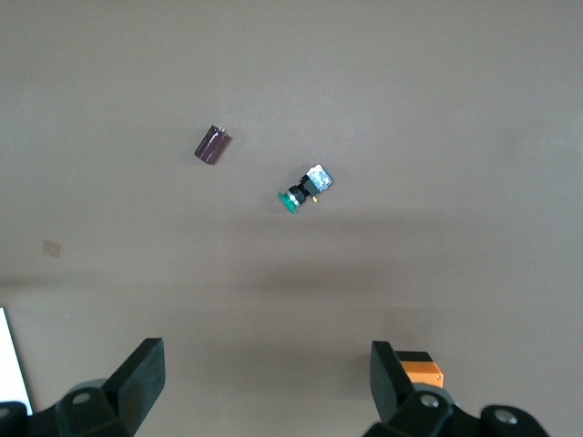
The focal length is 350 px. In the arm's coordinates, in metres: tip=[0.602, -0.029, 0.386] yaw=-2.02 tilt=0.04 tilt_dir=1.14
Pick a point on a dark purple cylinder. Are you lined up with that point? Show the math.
Dark purple cylinder: at (215, 140)
Going straight down, the gripper lands at: (294, 229)
Error right in the image ≈ -0.113 m
Error up in the image ≈ 0.134 m
Image right, in the arm's axes = (cos(yaw), sin(yaw)) = (cos(-2.02), sin(-2.02)) = (-0.434, -0.901)
Image up, in the arm's axes = (-sin(yaw), cos(yaw)) = (0.901, -0.434)
Move = error right × image right + error up × image up = -0.113 × (-0.434, -0.901) + 0.134 × (0.901, -0.434) = (0.170, 0.044) m
Goal = tip + move = (0.602, -0.029) + (0.170, 0.044) = (0.772, 0.015) m
Distance to move = √(0.170² + 0.044²) = 0.176 m
Lined up (within 0.02 m)? 0.176 ≥ 0.02, so no
